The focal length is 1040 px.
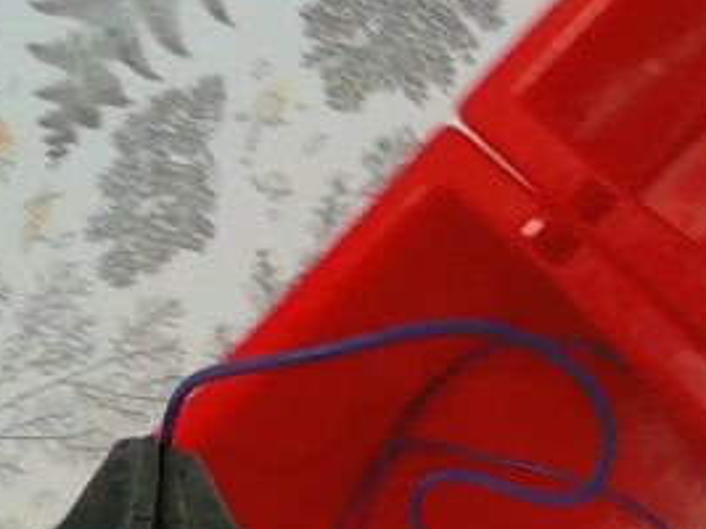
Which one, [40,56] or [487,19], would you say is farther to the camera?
[40,56]

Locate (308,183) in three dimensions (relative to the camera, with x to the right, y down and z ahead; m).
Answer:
(-0.014, -0.024, 0.315)

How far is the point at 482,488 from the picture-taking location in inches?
10.53

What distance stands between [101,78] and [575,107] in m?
0.198

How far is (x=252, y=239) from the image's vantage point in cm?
31.9

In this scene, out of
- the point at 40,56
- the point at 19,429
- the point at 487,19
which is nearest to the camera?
the point at 487,19

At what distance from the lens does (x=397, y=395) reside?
26.2 centimetres

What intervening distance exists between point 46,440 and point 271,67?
0.470 ft

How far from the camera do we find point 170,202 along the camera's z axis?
33.6 cm

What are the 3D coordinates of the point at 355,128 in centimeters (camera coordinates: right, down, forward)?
(0.0, -4.0, 31.2)

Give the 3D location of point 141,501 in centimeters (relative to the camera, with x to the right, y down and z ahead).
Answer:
(-2.3, 2.6, 11.2)

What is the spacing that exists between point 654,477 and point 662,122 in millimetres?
81

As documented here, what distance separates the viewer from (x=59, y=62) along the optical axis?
0.373m

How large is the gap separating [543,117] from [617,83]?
22 mm

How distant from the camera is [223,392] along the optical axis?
219 millimetres

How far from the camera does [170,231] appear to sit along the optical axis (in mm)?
334

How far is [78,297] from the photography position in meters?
0.344

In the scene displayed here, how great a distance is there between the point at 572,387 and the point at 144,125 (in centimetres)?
16.8

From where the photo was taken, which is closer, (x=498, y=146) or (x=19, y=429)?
(x=498, y=146)

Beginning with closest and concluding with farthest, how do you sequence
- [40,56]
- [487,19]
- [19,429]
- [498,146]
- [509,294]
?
[498,146], [509,294], [487,19], [19,429], [40,56]

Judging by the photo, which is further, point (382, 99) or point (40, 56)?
point (40, 56)

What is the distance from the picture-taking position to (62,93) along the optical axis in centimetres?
37.0
